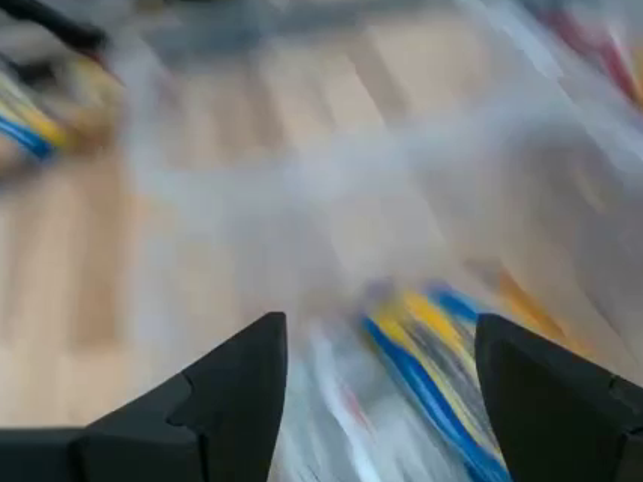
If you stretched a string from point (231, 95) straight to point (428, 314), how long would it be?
39.9 cm

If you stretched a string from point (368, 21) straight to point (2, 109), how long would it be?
43.7 cm

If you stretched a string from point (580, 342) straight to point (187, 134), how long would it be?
42.2 cm

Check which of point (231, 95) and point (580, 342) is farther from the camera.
point (231, 95)

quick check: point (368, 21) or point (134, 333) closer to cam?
point (134, 333)

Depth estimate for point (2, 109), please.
52.0 cm

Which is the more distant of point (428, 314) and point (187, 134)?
point (187, 134)

